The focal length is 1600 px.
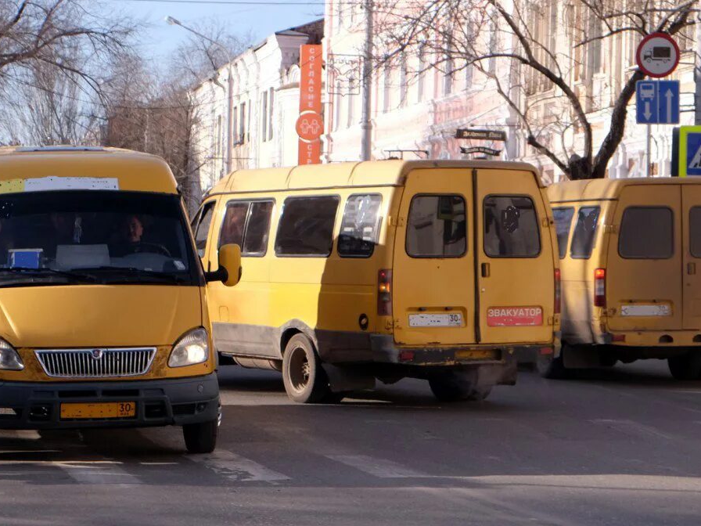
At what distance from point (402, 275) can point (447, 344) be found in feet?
2.57

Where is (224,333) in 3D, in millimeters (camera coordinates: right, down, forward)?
(-1384, 767, 17516)

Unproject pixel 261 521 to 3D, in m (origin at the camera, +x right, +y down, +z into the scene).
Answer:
(-0.49, 1.42, 8.76)

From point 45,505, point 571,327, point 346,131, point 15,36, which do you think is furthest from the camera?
point 346,131

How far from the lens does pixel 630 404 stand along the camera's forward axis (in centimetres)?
1629

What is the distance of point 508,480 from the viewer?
1054 cm

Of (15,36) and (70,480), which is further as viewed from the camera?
(15,36)

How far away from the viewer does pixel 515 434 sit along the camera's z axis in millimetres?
13360

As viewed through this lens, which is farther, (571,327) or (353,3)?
(353,3)

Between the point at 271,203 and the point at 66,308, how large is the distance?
5969 mm

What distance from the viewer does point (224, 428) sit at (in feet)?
43.8

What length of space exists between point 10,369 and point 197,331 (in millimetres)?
1313

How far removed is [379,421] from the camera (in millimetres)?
14247

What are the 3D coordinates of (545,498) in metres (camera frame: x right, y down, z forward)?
(1.19, 1.43, 9.71)

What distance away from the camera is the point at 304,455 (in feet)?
38.5

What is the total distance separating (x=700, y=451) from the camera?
12.5 meters

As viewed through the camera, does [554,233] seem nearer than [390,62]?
Yes

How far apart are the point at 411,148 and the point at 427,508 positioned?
37.6 meters

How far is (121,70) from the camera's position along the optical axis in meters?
29.4

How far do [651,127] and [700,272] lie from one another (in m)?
14.2

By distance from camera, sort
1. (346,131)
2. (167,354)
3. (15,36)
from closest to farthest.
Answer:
1. (167,354)
2. (15,36)
3. (346,131)

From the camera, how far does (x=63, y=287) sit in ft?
36.9

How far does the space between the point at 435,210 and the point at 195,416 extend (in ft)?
15.2
